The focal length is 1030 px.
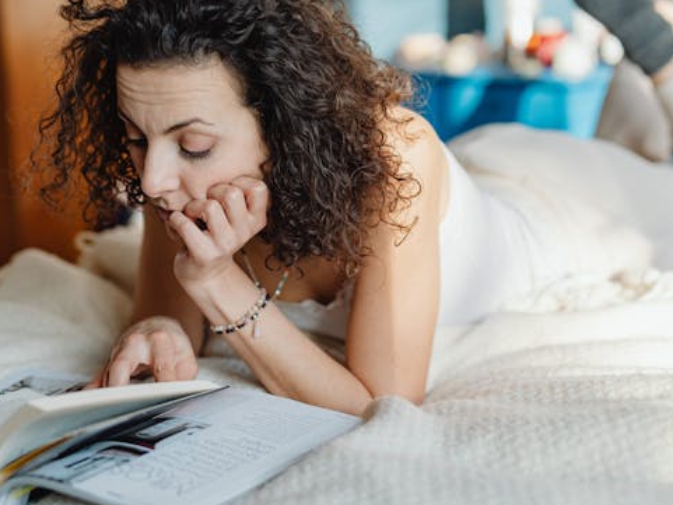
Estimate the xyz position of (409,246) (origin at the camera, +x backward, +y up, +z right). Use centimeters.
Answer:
(-124, 1, 9)

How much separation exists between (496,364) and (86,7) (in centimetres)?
66

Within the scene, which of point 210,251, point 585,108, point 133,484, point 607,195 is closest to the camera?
point 133,484

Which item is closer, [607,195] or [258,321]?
[258,321]

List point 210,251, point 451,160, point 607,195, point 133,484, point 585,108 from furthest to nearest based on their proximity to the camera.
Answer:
1. point 585,108
2. point 607,195
3. point 451,160
4. point 210,251
5. point 133,484

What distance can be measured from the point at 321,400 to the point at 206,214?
259 millimetres

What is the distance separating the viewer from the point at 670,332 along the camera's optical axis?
1.32 m

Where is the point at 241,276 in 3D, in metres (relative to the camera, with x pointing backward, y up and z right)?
(-1.18, -0.03, -0.11)

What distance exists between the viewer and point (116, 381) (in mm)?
1119

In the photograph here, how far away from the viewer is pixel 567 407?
100cm

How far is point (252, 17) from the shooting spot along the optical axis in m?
1.09

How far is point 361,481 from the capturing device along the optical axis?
0.84 m

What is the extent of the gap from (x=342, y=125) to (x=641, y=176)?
2.80 feet

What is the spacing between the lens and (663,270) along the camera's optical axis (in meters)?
1.71

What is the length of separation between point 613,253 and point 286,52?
2.71ft

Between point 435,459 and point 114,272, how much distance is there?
93cm

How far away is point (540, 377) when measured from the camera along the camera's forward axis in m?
1.17

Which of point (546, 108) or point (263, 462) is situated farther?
point (546, 108)

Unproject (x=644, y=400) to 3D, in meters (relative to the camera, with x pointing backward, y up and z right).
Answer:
(-1.01, -0.15, 0.30)

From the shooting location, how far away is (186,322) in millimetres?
1408

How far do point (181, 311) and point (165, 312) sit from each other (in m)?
0.02

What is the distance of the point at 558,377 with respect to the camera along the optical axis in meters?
1.14
